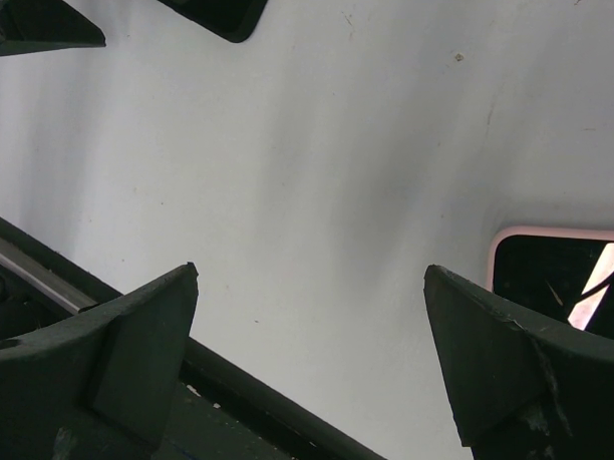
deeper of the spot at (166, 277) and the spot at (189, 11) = The spot at (189, 11).
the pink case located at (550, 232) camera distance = 19.6 centimetres.
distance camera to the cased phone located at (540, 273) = 19.8 centimetres.
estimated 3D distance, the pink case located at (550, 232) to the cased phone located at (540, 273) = 2.2 centimetres.
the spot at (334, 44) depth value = 24.3 centimetres.
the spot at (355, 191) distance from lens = 24.7 centimetres.
